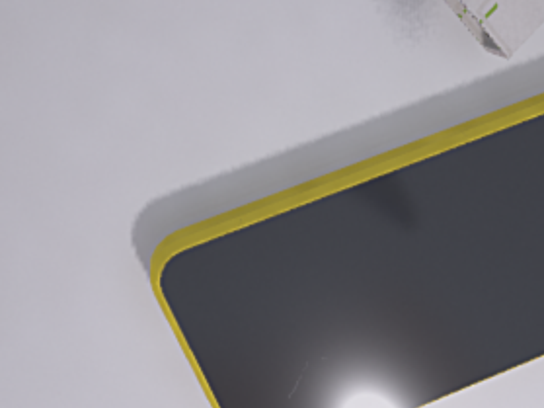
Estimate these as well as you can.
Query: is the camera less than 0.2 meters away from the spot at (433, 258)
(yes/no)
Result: yes
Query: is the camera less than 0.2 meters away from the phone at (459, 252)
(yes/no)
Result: yes
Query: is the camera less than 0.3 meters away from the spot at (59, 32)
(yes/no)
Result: yes
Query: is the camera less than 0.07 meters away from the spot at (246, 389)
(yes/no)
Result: no
